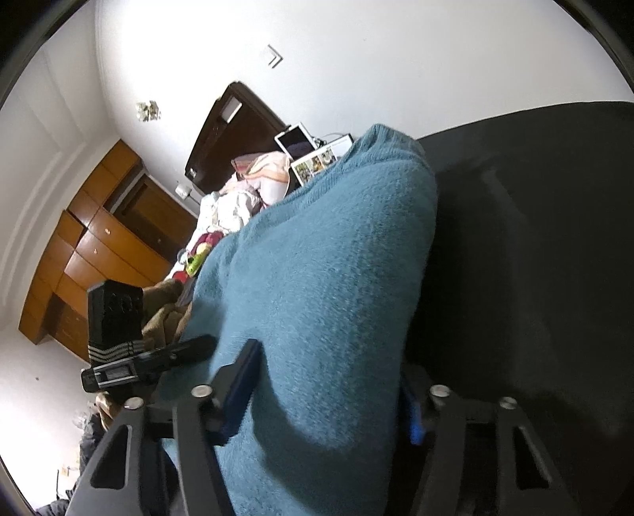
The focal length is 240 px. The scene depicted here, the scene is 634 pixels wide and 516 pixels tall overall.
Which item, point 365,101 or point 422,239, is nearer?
point 422,239

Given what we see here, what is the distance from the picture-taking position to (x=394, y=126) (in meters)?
0.71

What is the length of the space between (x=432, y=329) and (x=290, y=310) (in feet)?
0.25

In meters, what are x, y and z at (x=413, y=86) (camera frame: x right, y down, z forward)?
(0.281, -0.589, 0.539)

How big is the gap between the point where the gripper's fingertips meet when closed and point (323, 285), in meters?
0.05

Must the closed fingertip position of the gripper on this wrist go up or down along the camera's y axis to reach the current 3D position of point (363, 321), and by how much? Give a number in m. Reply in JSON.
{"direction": "up", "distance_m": 0.022}

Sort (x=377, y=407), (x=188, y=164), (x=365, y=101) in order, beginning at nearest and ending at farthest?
(x=377, y=407)
(x=365, y=101)
(x=188, y=164)

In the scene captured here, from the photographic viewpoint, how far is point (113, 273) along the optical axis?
2.44 metres

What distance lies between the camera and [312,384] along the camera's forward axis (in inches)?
2.92

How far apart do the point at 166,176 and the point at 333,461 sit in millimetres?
3503

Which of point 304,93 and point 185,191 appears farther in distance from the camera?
point 185,191

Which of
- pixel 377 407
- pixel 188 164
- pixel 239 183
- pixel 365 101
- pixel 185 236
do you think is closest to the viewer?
pixel 377 407

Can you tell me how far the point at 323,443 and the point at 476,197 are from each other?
0.635ft

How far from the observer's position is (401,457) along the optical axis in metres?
0.09

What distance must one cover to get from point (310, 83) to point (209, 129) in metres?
0.86

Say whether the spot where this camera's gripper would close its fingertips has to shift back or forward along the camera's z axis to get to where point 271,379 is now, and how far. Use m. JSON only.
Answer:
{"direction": "back", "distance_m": 0.046}

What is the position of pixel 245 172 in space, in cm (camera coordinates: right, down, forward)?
(-43.7, -60.1, 124.8)

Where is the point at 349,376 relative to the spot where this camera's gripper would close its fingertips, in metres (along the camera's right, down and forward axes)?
(0.007, -0.005, -0.056)

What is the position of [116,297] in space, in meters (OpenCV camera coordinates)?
(-0.187, 0.018, 0.162)

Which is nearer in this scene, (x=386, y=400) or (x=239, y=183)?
(x=386, y=400)

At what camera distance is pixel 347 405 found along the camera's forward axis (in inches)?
2.71

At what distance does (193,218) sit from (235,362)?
4.28 metres

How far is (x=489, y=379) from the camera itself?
0.286 feet

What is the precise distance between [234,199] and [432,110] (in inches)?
43.98

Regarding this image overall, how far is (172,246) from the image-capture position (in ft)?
11.44

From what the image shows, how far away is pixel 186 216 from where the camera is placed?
355.3 cm

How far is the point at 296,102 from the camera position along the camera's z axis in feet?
2.71
